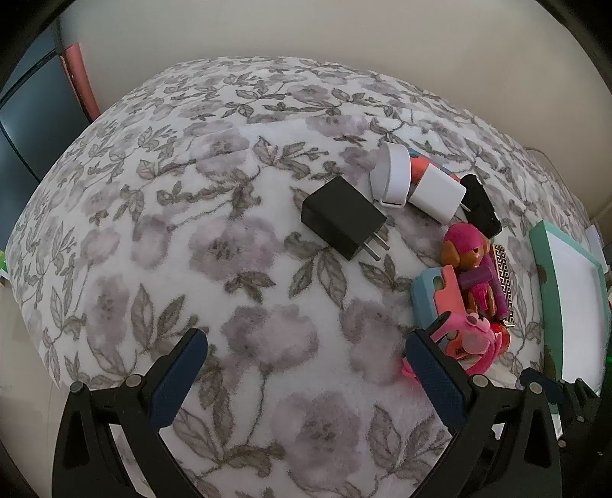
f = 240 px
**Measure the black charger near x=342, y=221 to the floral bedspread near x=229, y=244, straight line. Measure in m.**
0.089 m

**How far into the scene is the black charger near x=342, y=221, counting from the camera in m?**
0.159 m

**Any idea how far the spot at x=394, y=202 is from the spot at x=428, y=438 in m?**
0.195 m

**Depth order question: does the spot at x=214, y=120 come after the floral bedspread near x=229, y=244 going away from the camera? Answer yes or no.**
yes

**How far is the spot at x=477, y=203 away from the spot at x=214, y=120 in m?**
0.333 m

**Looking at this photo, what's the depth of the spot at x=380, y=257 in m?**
0.163 m

